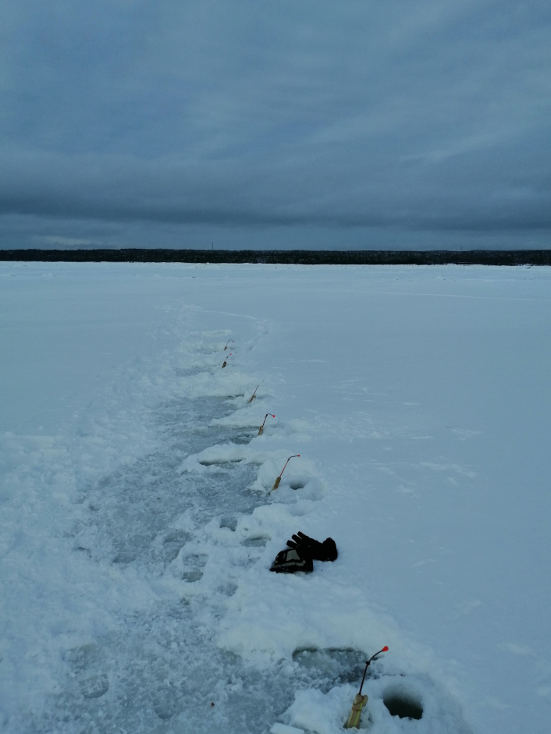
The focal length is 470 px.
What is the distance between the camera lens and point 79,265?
166 ft

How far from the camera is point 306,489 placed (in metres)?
4.67

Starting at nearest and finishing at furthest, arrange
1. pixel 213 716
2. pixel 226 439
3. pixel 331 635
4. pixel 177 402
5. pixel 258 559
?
pixel 213 716
pixel 331 635
pixel 258 559
pixel 226 439
pixel 177 402

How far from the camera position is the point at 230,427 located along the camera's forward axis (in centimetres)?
626

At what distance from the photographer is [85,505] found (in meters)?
4.37

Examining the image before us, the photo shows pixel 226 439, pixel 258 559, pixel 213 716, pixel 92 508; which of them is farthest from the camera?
pixel 226 439

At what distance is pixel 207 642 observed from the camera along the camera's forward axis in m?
2.95

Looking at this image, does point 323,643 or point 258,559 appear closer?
point 323,643

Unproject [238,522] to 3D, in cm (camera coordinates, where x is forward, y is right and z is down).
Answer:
(416, -33, 137)

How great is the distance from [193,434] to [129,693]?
3.50 meters

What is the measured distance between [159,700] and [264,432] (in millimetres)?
3517

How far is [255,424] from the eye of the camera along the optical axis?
20.6 ft

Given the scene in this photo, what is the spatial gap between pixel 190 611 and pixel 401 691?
1389 millimetres

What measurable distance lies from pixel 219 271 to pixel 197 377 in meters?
35.6

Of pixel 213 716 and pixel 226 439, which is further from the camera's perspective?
pixel 226 439

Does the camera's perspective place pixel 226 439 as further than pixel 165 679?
Yes

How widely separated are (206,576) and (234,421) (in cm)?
302

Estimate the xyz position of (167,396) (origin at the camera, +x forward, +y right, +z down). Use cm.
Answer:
(747, -172, 47)

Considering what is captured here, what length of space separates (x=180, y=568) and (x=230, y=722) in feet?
4.02

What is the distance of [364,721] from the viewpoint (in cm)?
248

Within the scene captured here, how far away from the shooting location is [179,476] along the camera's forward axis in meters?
4.94

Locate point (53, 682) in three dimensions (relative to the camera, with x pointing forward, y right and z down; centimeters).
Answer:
(269, -126, 178)

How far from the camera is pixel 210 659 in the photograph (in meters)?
2.85
